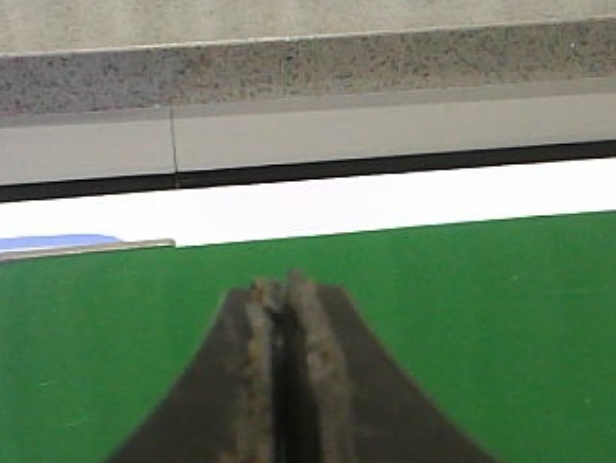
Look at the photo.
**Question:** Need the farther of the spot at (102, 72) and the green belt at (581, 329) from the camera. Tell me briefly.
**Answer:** That would be the spot at (102, 72).

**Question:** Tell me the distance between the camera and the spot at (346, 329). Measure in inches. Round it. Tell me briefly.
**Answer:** Estimated at 4 inches.

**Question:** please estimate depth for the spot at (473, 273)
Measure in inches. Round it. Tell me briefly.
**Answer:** 14 inches, roughly.

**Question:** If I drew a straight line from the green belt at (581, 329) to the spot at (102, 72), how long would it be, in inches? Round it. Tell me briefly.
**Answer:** Around 12 inches.

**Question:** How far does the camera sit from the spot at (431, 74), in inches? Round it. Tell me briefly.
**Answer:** Close to 21 inches.

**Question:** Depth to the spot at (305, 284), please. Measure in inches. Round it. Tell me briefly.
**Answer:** It's roughly 4 inches from the lens.

